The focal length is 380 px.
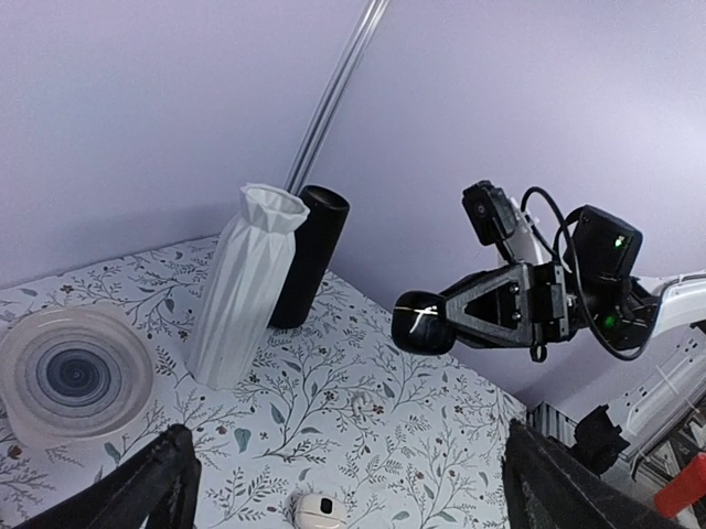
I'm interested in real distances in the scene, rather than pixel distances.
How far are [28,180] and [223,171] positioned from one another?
355 millimetres

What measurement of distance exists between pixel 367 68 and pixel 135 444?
0.769 meters

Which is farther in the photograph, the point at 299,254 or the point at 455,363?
the point at 455,363

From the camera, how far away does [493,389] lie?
67.1cm

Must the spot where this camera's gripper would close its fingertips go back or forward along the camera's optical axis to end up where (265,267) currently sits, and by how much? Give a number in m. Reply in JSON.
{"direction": "forward", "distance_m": 0.252}

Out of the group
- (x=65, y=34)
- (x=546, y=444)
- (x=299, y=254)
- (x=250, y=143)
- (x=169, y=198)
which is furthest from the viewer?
(x=250, y=143)

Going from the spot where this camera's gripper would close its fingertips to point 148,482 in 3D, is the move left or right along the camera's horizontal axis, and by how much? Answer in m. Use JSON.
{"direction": "left", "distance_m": 0.048}

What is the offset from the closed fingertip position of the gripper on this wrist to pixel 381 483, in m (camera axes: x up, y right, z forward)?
(-0.216, 0.038, 0.302)

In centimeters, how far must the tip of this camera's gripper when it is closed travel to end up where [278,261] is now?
27.3

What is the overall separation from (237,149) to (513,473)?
0.656 m

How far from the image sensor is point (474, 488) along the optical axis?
43.5 cm

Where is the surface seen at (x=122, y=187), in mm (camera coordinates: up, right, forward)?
(103, -327, 470)

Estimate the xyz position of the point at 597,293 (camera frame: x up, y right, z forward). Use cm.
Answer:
(-3.3, 24.2, 31.2)

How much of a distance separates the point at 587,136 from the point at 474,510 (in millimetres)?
636

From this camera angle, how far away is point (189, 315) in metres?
0.501

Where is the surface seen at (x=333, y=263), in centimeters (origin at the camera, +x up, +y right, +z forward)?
(-1.0, -3.6, 85.5)

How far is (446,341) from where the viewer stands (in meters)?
0.259

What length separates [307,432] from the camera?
1.387ft

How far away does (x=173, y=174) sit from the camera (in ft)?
1.784

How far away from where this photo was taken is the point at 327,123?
0.787 meters

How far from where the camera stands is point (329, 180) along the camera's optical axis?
82.1 cm

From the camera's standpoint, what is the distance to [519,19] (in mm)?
567

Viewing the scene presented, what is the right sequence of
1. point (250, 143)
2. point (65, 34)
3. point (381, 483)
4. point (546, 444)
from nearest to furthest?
point (546, 444), point (65, 34), point (381, 483), point (250, 143)

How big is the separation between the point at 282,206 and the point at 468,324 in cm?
22.2

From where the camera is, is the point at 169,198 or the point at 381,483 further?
the point at 169,198

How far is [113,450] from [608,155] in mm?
837

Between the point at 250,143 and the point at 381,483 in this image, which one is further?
the point at 250,143
